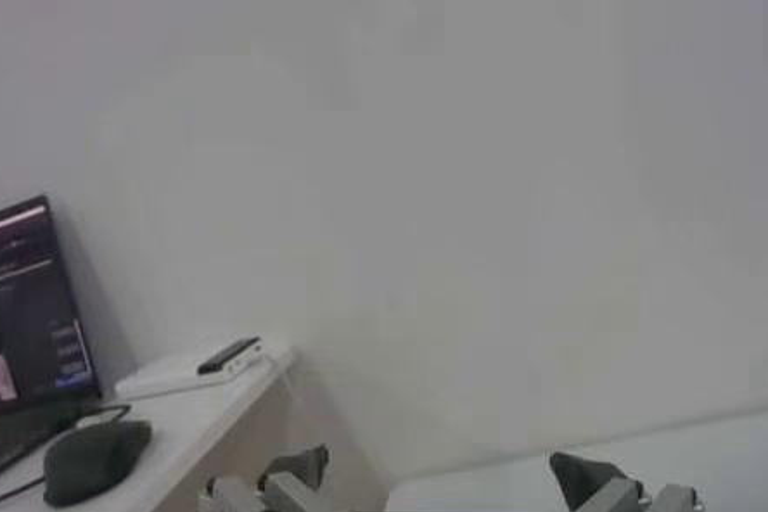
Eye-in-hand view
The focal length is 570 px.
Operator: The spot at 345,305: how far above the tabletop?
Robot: Its height is 22.7 cm.
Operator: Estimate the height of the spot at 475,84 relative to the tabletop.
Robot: Its height is 40.2 cm.
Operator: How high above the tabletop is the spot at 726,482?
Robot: It's 0.0 cm up.
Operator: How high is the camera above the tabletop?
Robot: It's 38.0 cm up.
